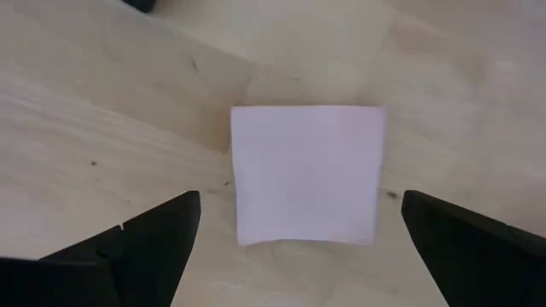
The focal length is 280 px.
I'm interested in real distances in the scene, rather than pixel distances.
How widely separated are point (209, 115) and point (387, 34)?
0.313 ft

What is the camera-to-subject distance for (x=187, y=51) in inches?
5.22

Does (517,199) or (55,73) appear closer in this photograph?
(55,73)

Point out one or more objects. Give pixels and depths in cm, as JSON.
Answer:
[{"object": "wooden table", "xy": [103, 112], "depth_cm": 14.1}]

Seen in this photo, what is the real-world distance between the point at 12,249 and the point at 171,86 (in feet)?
0.469

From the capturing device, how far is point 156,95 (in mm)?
139

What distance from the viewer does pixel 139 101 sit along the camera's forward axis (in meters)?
0.140

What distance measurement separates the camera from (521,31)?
0.426 feet

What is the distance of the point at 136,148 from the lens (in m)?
0.147

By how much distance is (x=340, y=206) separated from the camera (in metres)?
0.158

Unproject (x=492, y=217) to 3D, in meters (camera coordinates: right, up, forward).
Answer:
(0.127, -0.036, 0.159)

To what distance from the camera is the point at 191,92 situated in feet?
0.454

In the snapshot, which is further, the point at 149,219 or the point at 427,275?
the point at 427,275

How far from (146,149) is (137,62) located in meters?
0.044

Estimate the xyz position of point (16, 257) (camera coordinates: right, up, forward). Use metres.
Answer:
(-0.162, -0.064, 0.172)

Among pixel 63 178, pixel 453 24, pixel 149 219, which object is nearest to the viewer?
pixel 149 219

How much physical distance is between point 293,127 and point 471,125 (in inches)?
3.66

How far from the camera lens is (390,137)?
14.5 centimetres
